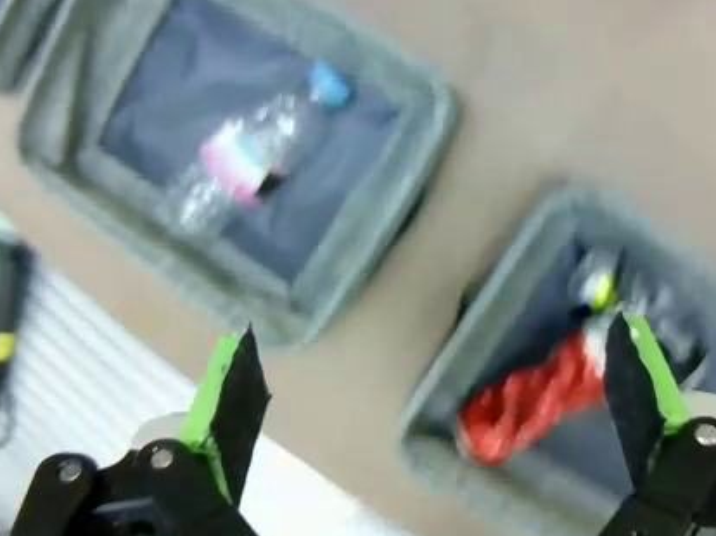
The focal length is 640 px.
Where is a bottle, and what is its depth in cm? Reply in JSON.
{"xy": [260, 144], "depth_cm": 43.9}
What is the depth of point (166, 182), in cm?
49.4
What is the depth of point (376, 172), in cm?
46.9
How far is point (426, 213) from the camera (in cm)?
47.2
